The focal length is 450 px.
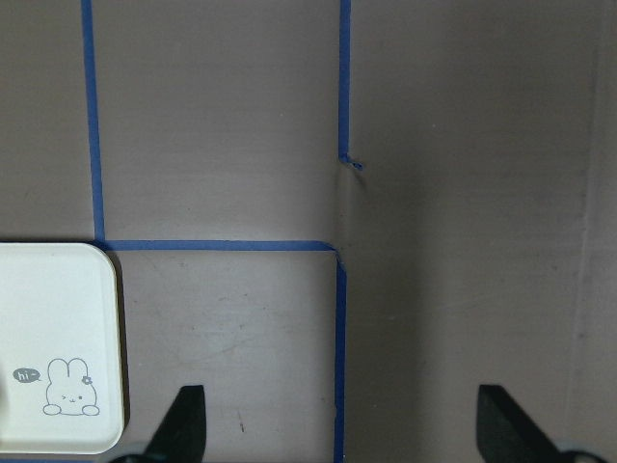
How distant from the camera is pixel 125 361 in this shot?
462 mm

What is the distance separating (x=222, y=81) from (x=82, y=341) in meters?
0.298

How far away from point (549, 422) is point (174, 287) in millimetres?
412

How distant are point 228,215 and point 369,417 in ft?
0.838

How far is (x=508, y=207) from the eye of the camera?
43.7cm

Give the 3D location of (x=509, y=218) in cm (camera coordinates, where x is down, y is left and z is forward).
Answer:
(-1.5, -19.4, 43.8)

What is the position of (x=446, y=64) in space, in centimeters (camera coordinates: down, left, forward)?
(-15.8, -12.7, 41.8)

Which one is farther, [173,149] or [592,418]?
[592,418]

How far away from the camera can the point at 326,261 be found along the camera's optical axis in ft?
1.462

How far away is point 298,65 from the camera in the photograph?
0.419 metres

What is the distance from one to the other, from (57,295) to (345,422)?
323mm

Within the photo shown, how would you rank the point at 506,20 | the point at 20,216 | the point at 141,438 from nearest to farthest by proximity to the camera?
the point at 506,20 → the point at 20,216 → the point at 141,438

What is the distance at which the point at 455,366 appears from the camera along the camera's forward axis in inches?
18.09

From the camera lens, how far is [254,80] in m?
0.422

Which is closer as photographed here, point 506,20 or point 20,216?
point 506,20

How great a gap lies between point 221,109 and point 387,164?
167 millimetres

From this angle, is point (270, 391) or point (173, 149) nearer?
point (173, 149)

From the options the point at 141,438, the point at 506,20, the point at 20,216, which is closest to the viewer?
the point at 506,20

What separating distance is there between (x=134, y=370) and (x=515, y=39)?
1.627ft

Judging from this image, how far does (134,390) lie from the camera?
466mm

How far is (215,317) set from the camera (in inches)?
17.90

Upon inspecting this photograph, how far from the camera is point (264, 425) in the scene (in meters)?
0.470

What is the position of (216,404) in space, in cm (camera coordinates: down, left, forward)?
(17.9, 9.9, 46.8)
